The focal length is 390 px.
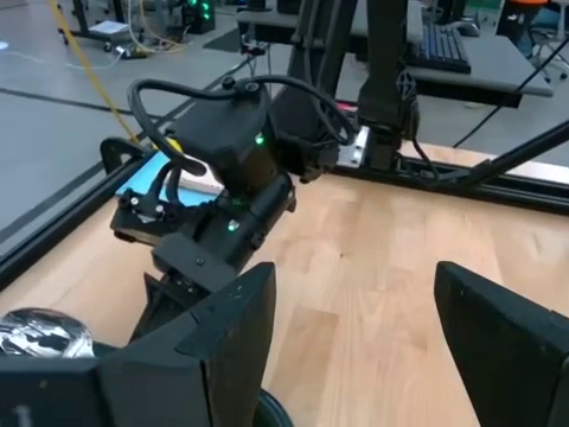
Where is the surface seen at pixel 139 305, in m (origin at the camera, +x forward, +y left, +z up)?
(0.424, 0.153, -0.098)

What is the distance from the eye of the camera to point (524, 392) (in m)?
0.06

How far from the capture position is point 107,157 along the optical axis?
65.3 cm

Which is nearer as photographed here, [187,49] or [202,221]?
[202,221]

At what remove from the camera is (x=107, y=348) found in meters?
0.35

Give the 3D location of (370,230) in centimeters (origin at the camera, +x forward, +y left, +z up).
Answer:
(52.8, -12.1, -2.4)

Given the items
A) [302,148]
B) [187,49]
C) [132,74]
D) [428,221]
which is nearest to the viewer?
[302,148]

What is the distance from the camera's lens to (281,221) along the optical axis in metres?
0.54

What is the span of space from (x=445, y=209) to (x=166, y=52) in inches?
163.66

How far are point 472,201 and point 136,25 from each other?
476.4 cm

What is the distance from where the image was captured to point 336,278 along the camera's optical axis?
1.494 ft

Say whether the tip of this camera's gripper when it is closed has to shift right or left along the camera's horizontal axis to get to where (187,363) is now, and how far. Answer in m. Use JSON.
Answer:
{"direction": "left", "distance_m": 0.035}

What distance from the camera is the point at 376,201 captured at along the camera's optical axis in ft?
1.92

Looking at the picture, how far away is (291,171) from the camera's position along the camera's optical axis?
0.35 meters

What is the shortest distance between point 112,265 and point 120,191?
0.15m

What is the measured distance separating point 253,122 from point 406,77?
0.33 m

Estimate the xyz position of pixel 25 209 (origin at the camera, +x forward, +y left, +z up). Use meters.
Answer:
(2.007, 1.266, 0.020)

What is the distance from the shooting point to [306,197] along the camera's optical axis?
59.0cm

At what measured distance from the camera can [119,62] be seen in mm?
3822

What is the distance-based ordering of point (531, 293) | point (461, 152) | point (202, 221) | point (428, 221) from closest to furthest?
point (202, 221) < point (531, 293) < point (428, 221) < point (461, 152)

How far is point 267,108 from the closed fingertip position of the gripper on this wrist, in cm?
21.5

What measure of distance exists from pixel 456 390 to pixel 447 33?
1140 mm

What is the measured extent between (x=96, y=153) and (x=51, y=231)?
2.19 m

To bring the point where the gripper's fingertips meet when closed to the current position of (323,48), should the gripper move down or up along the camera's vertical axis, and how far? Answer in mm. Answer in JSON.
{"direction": "up", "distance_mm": 169}

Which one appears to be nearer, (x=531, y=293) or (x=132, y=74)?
(x=531, y=293)

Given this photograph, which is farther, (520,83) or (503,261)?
(520,83)

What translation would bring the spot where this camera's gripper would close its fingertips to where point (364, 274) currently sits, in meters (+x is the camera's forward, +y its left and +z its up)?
(0.353, -0.077, -0.054)
